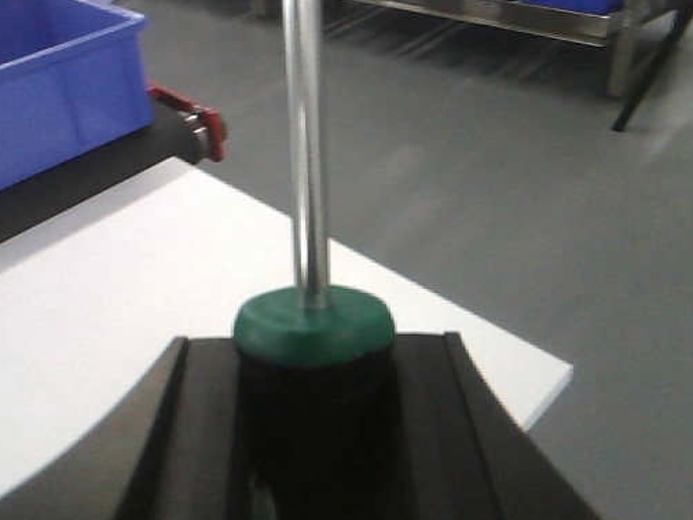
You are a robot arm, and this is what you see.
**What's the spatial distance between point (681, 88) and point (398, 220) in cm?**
139 centimeters

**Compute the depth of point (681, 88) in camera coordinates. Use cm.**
271 centimeters

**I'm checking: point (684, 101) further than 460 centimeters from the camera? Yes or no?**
no

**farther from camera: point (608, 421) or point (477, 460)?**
point (608, 421)

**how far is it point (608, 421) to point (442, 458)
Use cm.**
160 centimeters

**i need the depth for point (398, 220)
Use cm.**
216 centimeters

